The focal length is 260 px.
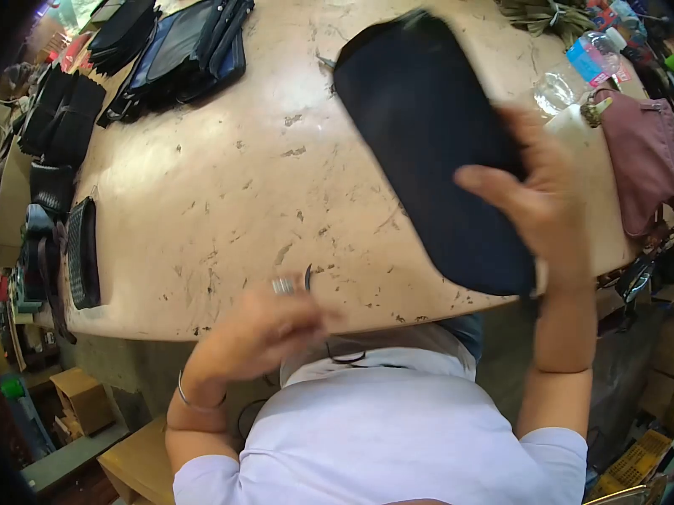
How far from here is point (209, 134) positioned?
295 millimetres

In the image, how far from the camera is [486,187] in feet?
0.39

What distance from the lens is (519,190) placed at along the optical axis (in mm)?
110

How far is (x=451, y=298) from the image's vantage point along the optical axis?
26.2 cm

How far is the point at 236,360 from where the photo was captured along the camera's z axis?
165 mm

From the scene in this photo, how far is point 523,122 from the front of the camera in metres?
0.10

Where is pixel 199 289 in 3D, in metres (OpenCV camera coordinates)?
(-0.172, 0.045, 0.289)

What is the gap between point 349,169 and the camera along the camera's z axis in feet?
0.91

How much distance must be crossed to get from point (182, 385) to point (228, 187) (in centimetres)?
23.0

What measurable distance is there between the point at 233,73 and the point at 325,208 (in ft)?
0.81

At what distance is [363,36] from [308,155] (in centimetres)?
17.7

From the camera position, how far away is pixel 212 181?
0.29 meters

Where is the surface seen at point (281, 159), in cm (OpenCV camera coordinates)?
(-6.6, -10.9, 28.5)

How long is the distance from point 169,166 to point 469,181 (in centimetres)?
37.2

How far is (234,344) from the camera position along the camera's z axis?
0.537 ft

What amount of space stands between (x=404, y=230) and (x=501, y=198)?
0.513 ft

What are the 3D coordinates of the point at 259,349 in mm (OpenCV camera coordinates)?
(-55, 68, 168)
